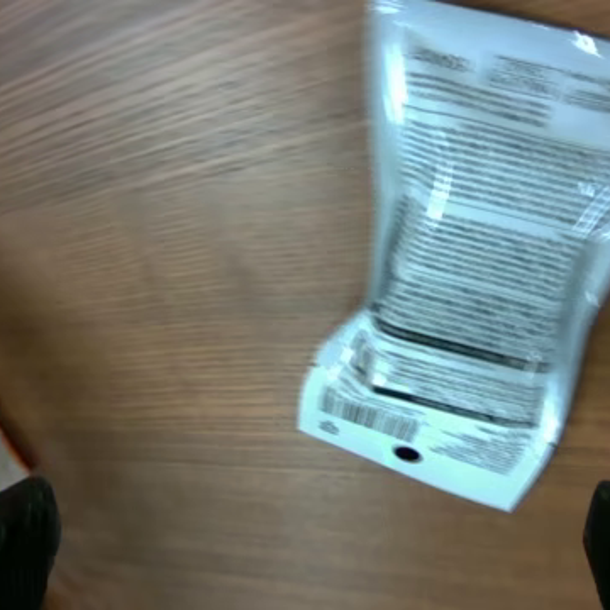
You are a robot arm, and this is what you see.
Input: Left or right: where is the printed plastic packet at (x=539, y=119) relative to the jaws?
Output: Right.
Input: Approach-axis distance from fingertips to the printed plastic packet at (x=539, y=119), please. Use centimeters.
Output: 6.3 centimeters.
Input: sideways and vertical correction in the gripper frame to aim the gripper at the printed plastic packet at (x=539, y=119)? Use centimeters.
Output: Right by 5.1 centimeters; up by 5.7 centimeters.
